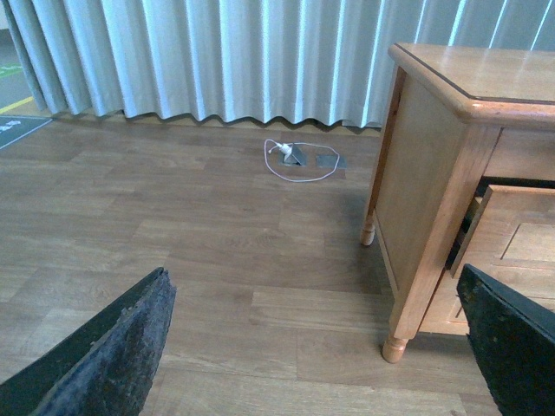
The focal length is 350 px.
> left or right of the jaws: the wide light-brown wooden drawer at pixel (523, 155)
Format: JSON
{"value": "right"}
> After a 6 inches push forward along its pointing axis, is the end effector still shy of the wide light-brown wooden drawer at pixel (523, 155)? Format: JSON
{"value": true}
